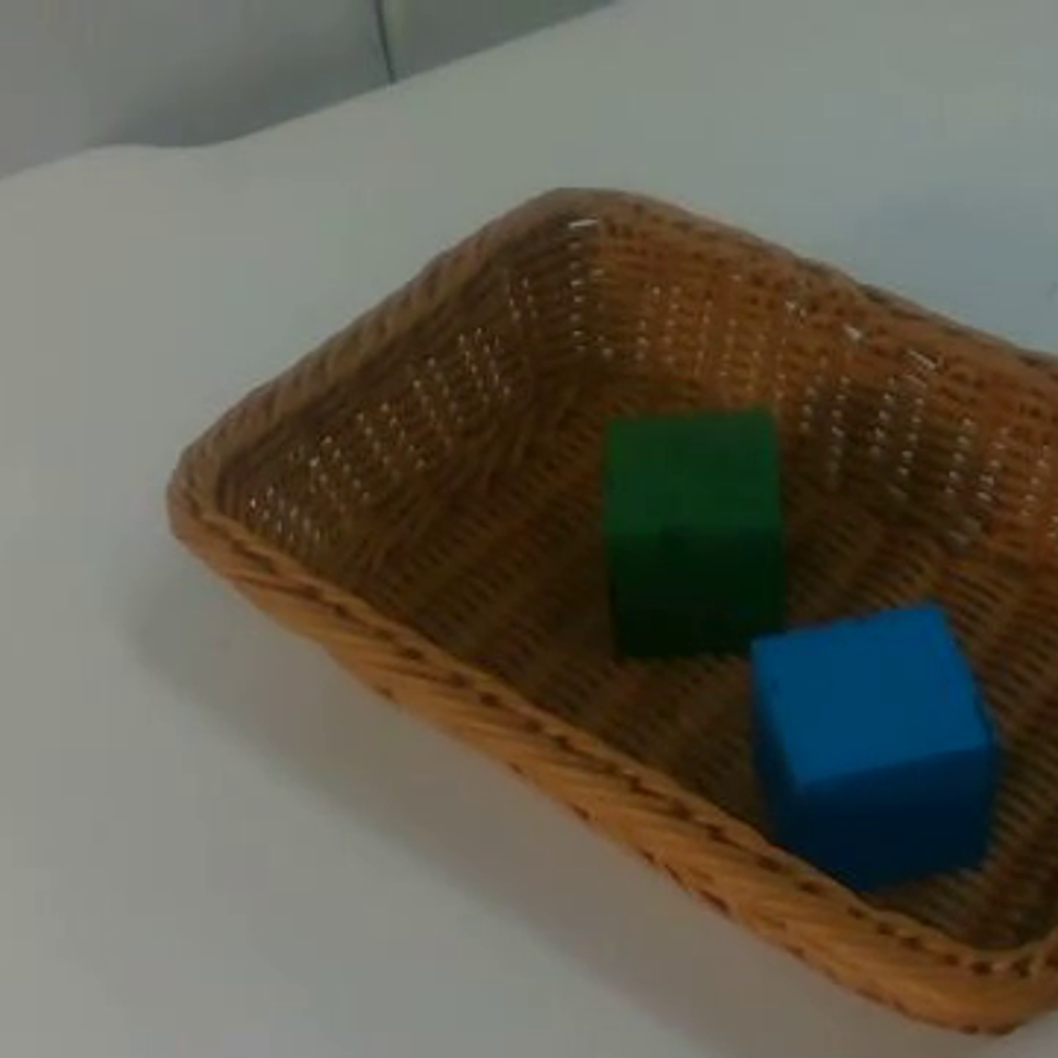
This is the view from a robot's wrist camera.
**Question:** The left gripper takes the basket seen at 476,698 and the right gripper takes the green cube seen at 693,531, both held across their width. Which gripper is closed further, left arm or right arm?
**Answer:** right arm

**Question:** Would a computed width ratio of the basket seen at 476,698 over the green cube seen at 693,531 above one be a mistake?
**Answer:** no

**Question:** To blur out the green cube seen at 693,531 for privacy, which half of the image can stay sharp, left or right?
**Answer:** left

